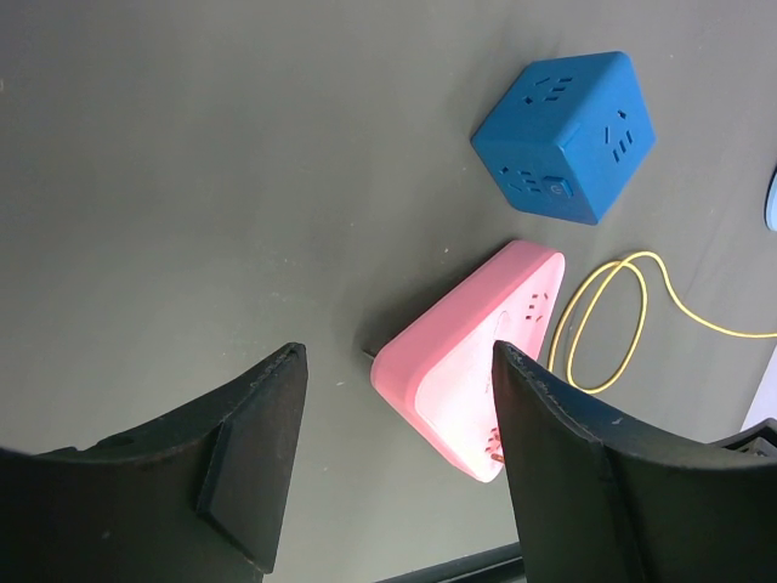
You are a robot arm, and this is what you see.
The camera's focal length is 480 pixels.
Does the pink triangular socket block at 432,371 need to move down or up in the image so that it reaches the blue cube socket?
up
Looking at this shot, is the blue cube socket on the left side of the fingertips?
nope
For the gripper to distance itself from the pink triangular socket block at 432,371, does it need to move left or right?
left
